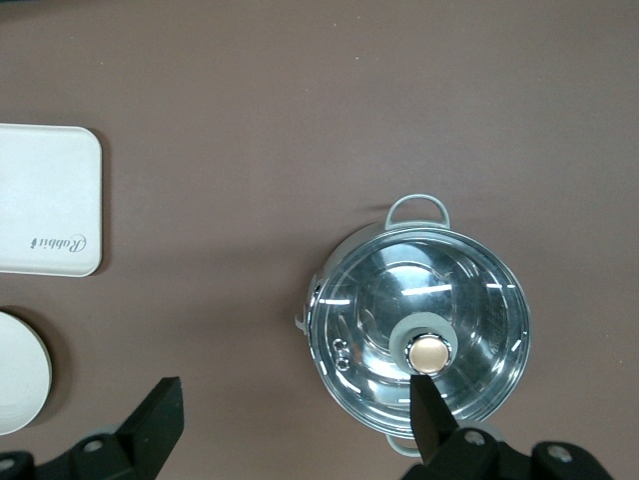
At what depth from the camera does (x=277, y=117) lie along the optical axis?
546 mm

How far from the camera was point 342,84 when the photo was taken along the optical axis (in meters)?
0.537

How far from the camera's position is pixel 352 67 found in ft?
1.754

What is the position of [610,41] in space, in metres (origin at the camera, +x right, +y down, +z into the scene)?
(0.386, -0.267, 0.513)

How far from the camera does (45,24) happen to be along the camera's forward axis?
0.553m

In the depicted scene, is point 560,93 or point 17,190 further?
point 17,190

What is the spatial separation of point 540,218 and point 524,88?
18.0 cm

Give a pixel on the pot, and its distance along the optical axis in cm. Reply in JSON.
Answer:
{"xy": [419, 330], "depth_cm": 38.5}

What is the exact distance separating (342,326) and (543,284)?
297 mm

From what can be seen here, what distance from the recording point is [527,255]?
0.545 metres

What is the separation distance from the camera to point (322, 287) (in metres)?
0.442

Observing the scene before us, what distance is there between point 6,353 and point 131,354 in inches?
7.55

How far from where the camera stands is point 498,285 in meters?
0.434

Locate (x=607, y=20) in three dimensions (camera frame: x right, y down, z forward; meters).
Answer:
(0.380, -0.294, 0.511)

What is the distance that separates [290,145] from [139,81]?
23.7 cm

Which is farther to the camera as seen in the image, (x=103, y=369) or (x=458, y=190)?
(x=103, y=369)

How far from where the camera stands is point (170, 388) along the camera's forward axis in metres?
0.137
